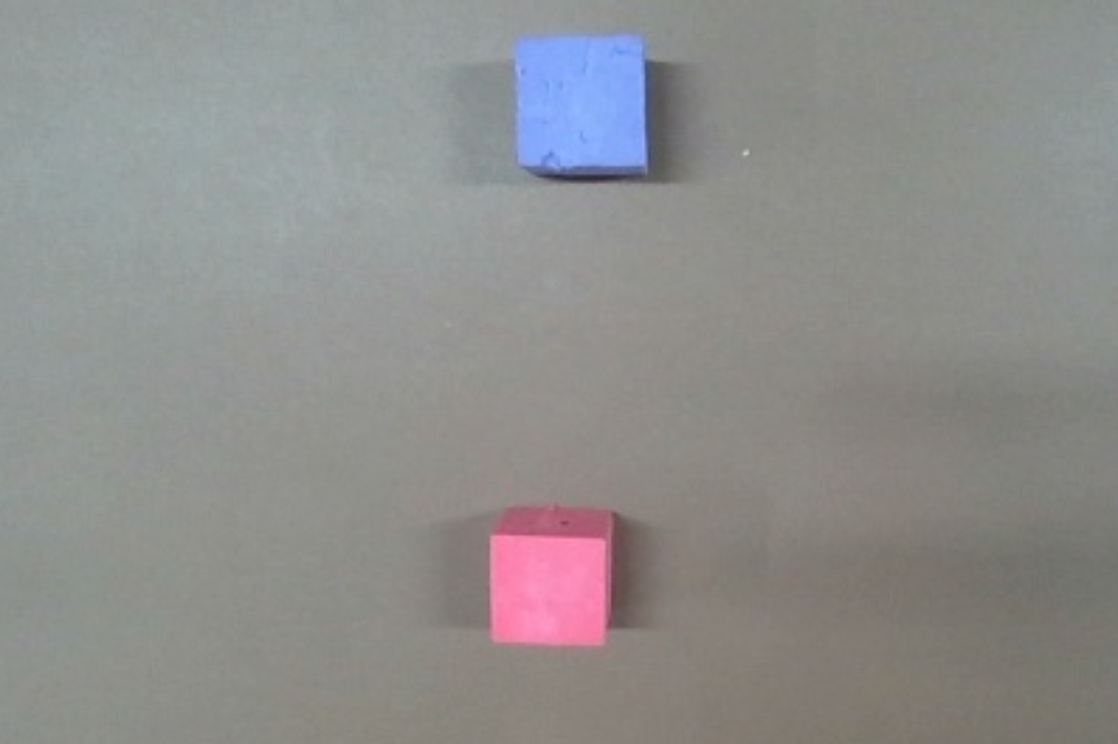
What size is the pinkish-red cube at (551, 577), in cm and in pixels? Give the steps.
Physical size ≈ 7.3 cm
Endpoints: (551, 508), (551, 643)
Size in pixels = 643 - 508 = 135 px
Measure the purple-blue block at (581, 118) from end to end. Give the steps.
Physical size ≈ 6.3 cm
Endpoints: (579, 39), (584, 177)
Size in pixels = √((584 - 579)² + (177 - 39)²) = 138 px
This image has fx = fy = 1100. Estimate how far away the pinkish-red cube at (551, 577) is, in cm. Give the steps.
Depth = focal length · physical size / size in pixels = 1100 · 7.3 / 135 = 59.5 cm
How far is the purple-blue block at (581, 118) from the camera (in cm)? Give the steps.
Depth = focal length · physical size / size in pixels = 1100 · 6.3 / 138 = 50.2 cm
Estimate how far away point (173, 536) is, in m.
0.620
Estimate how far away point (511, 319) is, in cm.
59.4
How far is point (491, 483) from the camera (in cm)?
61.3
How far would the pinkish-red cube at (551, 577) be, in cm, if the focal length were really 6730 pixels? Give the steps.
Depth = focal length · physical size / size in pixels = 6730 · 7.3 / 135 = 363.9 cm
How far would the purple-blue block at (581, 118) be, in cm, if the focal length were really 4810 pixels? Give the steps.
Depth = focal length · physical size / size in pixels = 4810 · 6.3 / 138 = 219.6 cm
